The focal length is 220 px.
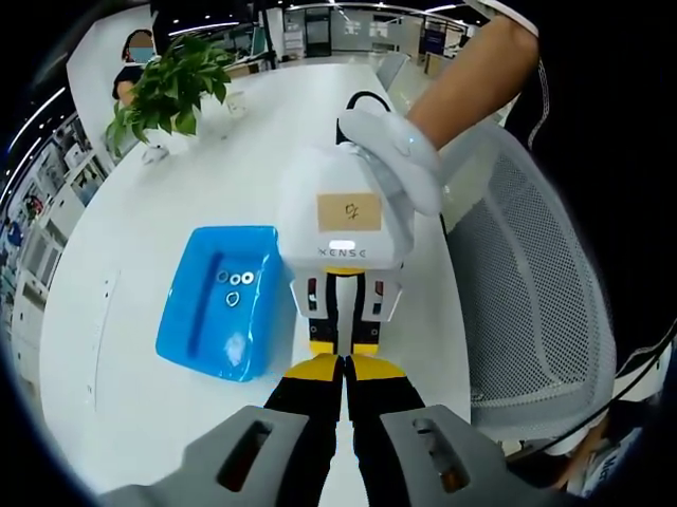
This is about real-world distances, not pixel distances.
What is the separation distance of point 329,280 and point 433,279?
0.154m

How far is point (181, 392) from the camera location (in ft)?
0.579

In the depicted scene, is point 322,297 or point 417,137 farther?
point 322,297

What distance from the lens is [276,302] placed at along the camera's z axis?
9.78 inches

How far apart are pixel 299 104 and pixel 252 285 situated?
0.635 meters

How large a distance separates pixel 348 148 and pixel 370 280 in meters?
0.097

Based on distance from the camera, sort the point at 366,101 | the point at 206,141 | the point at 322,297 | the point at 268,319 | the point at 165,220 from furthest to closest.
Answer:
1. the point at 366,101
2. the point at 206,141
3. the point at 165,220
4. the point at 268,319
5. the point at 322,297

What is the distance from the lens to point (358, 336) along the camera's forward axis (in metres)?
0.174

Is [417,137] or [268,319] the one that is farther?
[268,319]

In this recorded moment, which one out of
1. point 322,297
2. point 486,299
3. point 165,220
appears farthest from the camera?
point 165,220

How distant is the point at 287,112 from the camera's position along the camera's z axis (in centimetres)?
55.8

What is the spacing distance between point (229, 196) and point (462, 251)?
16.22 inches

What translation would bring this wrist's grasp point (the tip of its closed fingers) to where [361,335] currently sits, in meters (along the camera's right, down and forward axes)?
(0.011, 0.007, 0.058)

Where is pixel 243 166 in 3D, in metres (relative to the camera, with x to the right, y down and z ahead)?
(-0.205, -0.182, 0.400)

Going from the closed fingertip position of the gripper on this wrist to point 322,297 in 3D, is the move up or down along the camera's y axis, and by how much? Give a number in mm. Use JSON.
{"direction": "up", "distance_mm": 26}

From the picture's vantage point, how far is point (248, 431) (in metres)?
0.045

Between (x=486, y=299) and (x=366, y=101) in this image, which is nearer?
(x=486, y=299)

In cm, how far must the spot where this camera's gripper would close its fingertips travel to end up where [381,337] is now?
12.1

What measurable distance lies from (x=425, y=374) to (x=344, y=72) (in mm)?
1350

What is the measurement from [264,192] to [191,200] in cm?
16.2

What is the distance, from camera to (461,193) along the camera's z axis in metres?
0.339

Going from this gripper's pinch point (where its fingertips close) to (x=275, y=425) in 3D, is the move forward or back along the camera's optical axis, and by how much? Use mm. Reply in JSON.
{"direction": "back", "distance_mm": 66}

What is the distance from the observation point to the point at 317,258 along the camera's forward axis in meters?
0.095

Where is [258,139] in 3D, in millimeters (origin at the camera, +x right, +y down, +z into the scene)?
(-206, -279, 462)

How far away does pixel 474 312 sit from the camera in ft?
0.891

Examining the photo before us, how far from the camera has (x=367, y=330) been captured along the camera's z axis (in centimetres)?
17.3

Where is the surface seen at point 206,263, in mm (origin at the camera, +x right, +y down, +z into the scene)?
(-185, 12, 261)
